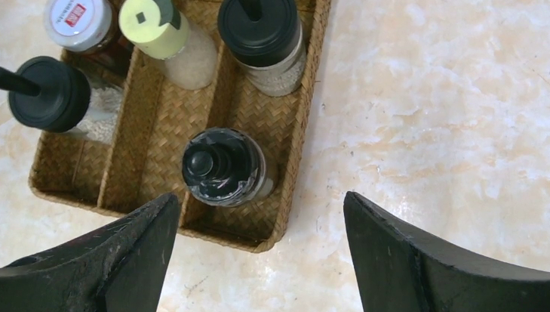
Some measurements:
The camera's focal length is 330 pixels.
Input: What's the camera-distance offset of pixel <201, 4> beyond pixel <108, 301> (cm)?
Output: 28.9
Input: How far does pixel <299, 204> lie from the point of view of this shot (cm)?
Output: 33.5
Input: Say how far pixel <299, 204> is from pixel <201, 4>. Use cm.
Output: 25.1
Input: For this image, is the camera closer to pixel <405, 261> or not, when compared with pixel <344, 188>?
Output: yes
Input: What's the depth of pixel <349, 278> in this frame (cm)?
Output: 32.0
